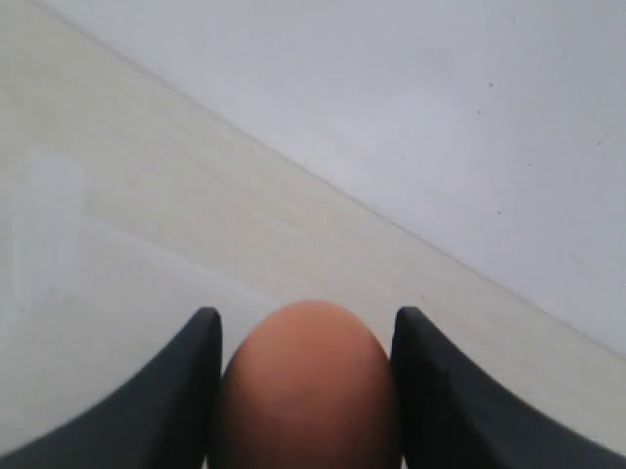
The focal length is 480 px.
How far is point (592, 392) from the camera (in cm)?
29.7
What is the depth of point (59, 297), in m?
0.221
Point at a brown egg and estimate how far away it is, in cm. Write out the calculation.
Position in the image: (307, 396)
Edge pixels: (222, 384), (392, 384)
Apparent size = 392 − 222 = 170 px
Real size ≈ 3.6 cm
Distance = focal length × real size ÷ apparent size = 480 × 3.6 ÷ 170 = 10.2 cm
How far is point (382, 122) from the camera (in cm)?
32.0
